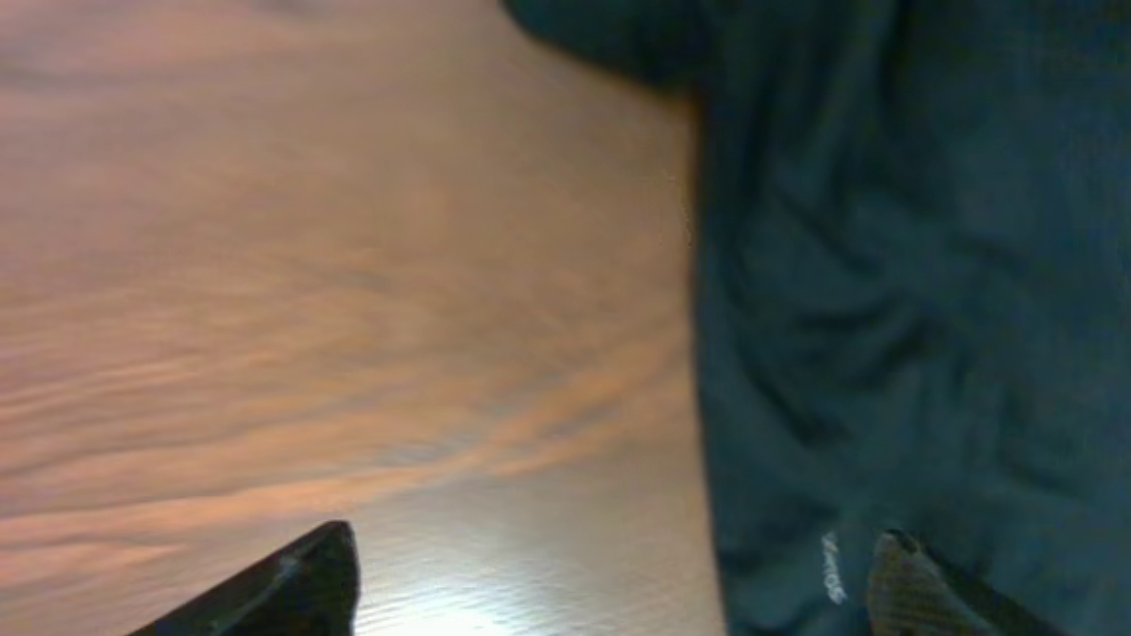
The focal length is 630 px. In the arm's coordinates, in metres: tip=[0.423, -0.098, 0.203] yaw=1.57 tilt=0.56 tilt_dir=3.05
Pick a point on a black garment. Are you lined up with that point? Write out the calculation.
Black garment: at (967, 291)
Going straight down, the gripper lands at: (592, 474)
Gap right in the picture ≈ 0.177 m
Gap up in the picture ≈ 0.087 m
Picture right, in the arm's axes = (cos(yaw), sin(yaw)) = (cos(1.57), sin(1.57)) = (0.001, 1.000)
Picture up, in the arm's axes = (-sin(yaw), cos(yaw)) = (-1.000, 0.001)
Move = gap right · picture right + gap up · picture up = 0.177 · (0.001, 1.000) + 0.087 · (-1.000, 0.001) = (-0.087, 0.177) m
Target = tip + move = (0.423, -0.098) + (-0.087, 0.177) = (0.336, 0.079) m
Distance to move = √((-0.087)² + 0.177²) = 0.197 m
Lined up (within 0.02 m)? 0.197 ≥ 0.02, so no
